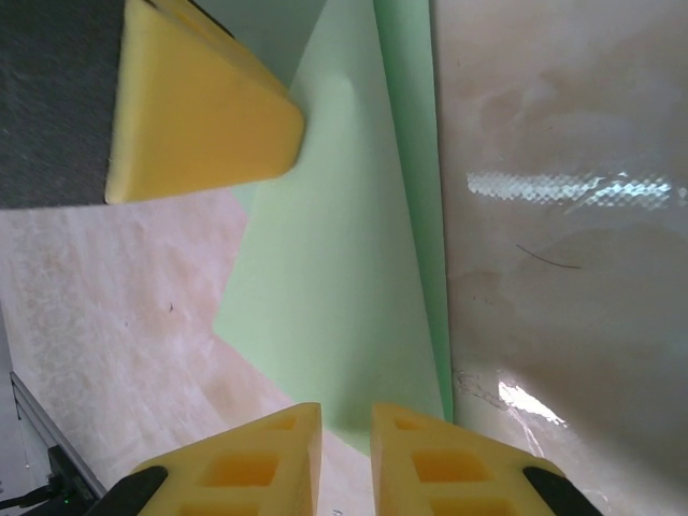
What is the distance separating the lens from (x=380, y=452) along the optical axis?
7.3cm

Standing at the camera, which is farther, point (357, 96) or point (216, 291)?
point (216, 291)

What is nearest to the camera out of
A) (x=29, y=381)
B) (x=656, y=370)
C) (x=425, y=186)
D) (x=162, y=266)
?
(x=656, y=370)

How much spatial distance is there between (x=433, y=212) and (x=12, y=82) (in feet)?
0.282

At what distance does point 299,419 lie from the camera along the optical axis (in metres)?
0.080

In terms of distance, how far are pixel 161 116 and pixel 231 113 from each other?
1.7 centimetres

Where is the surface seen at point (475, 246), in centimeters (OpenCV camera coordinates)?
(3.2, -0.4, 10.2)

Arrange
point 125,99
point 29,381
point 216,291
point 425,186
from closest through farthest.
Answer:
point 125,99 → point 425,186 → point 216,291 → point 29,381

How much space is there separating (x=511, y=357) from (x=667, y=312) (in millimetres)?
33

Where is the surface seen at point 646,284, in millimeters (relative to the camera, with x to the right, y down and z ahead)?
(58, 4, 80)

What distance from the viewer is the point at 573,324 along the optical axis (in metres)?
0.090

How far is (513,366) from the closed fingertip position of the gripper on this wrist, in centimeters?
4.2

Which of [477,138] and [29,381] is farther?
[29,381]

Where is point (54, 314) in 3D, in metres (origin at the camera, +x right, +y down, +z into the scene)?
(-0.262, 0.047, 0.378)

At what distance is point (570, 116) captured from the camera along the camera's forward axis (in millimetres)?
84

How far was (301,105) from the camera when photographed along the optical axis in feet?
0.388

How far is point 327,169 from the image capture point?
11.7 cm

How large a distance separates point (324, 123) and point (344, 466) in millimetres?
113

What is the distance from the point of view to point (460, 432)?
74 mm

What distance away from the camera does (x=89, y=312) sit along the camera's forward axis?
30.9 centimetres

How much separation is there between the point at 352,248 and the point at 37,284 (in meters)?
0.408

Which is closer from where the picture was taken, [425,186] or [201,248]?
[425,186]

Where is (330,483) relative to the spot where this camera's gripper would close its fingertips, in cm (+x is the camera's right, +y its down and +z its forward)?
(-0.6, 4.5, 6.0)

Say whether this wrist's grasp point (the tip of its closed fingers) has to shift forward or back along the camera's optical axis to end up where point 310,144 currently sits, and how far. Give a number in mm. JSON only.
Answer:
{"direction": "forward", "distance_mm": 25}

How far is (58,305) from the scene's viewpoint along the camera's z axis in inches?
14.25

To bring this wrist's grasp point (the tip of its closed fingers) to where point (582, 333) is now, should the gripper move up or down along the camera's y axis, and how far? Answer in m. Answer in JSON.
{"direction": "up", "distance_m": 0.020}

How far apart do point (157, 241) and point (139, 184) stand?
6.28 inches
